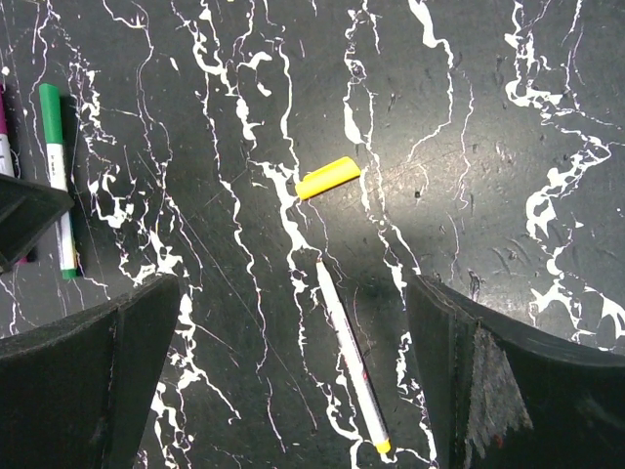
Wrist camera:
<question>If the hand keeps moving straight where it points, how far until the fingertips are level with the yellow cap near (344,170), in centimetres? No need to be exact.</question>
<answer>10 cm in the pointing direction.</answer>
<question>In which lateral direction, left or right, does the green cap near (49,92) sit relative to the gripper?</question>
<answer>Left, judging by the image.</answer>
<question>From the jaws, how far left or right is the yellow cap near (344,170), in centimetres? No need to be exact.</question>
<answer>Maybe 3 cm to the right.</answer>
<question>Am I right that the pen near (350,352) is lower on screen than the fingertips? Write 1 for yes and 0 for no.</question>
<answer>1.</answer>
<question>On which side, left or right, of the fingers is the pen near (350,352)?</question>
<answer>That's right.</answer>
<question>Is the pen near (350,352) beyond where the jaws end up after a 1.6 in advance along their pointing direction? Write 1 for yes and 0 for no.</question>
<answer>0</answer>
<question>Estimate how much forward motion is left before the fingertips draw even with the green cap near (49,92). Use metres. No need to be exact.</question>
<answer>The green cap near (49,92): 0.18 m.</answer>
